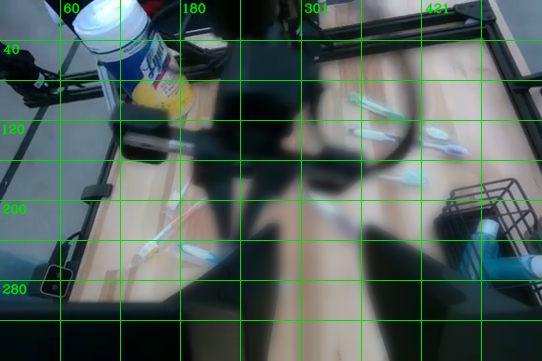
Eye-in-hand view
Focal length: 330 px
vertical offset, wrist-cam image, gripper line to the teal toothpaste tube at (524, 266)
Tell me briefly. Roughly 140mm down.
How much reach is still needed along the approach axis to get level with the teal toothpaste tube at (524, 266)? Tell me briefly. About 180mm.
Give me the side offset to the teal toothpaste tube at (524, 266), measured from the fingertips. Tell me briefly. Just about 226mm to the right.
